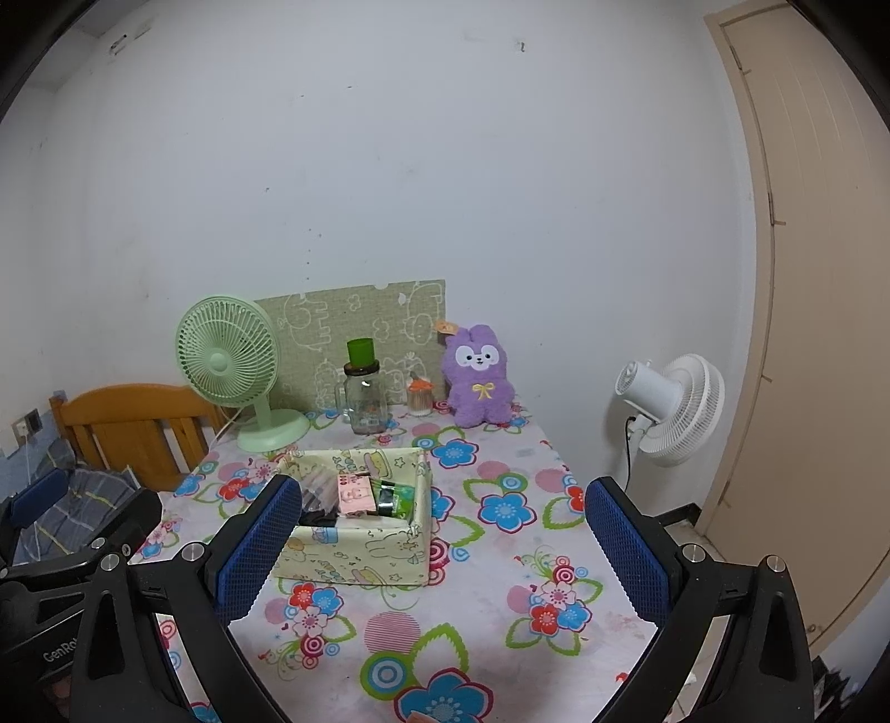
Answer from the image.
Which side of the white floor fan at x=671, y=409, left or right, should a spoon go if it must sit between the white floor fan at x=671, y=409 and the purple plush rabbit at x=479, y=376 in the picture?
left
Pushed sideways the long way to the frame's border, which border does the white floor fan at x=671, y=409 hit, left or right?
left
